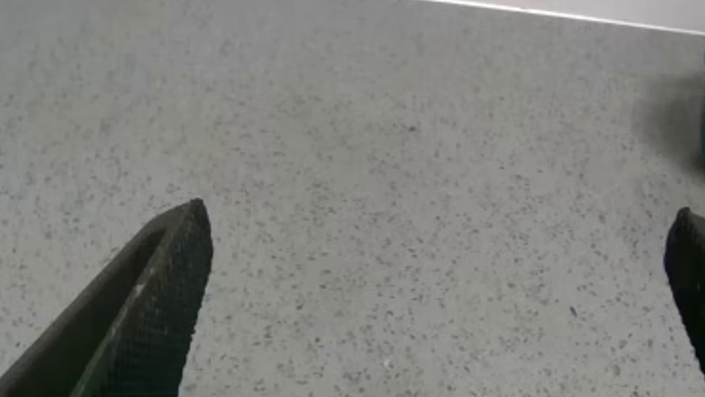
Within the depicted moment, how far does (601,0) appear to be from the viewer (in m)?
0.62

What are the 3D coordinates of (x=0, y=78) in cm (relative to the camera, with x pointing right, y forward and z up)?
(-26.2, 47.8, 8.8)

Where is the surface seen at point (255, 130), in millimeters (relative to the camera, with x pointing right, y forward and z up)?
(-69, 452, 48)

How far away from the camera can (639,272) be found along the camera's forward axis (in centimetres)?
37.1

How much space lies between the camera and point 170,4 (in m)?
0.59

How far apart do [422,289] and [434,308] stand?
0.01 m

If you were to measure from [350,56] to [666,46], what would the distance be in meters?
0.32

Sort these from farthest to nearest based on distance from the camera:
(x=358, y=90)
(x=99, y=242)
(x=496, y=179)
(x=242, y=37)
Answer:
(x=242, y=37)
(x=358, y=90)
(x=496, y=179)
(x=99, y=242)

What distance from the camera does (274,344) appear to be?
1.031 ft

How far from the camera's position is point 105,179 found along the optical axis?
1.316 ft

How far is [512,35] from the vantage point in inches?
23.57

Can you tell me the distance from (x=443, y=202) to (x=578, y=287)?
10.3 cm

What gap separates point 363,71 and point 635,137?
8.95 inches

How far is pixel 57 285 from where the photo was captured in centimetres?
33.5

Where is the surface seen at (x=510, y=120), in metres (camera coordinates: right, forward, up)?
(0.126, 0.487, 0.061)

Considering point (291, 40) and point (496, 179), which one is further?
point (291, 40)

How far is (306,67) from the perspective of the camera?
0.53 metres

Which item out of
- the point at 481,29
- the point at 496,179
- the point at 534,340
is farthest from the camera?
the point at 481,29

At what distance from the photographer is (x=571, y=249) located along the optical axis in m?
0.38

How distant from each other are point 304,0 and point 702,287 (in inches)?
22.17

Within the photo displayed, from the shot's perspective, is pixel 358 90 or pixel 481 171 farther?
pixel 358 90

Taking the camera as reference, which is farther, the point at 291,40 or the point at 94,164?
the point at 291,40

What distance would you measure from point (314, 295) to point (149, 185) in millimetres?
139
